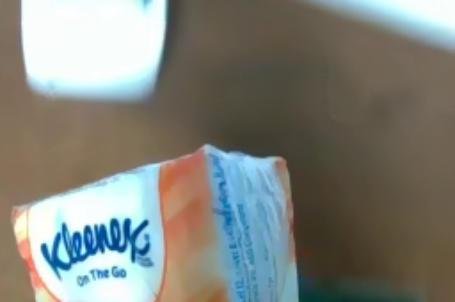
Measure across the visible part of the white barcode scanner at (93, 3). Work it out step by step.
True size: about 8.9 cm
Edge pixels: (22, 3), (167, 3)
Apparent size = 167 - 22 = 145 px
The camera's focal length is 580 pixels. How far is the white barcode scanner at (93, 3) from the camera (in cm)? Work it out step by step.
Depth = focal length * true size / apparent size = 580 * 8.9 / 145 = 35.6 cm
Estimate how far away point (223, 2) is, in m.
0.461
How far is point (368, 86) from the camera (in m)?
0.479
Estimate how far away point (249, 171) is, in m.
0.098
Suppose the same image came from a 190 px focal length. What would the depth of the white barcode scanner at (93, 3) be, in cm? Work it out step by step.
Depth = focal length * true size / apparent size = 190 * 8.9 / 145 = 11.7 cm
